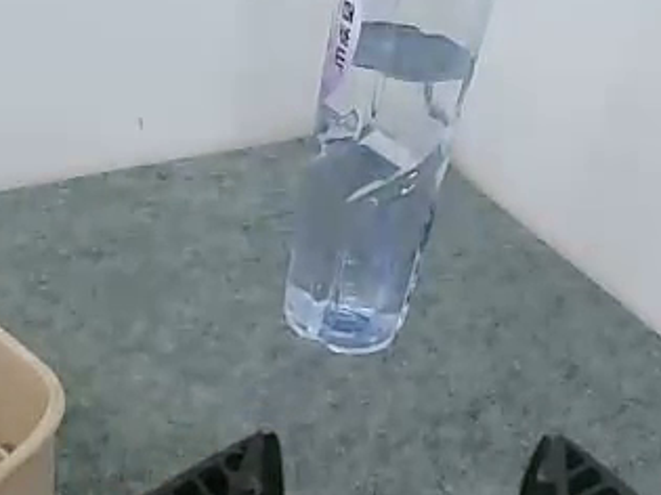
[request] Please determine how far apart the spot at pixel (513,277) and the spot at pixel (498,277) are. Answer in inches. Format: JSON
[reply] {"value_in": 0.3}
[request] Distance of the spot at pixel (498,277) from the lens (inches)? Format: JSON
[reply] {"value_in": 20.1}
[request] Can you see whether the spot at pixel (84,19) or the spot at pixel (502,166) is farther from the camera? Format: JSON
[reply] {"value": "spot at pixel (502,166)"}
[request] distance camera the spot at pixel (189,269)
Answer in inches. Format: JSON
[reply] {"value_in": 18.8}
[request] Quick one: depth of the spot at pixel (303,34) (inches)? Format: JSON
[reply] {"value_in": 24.7}
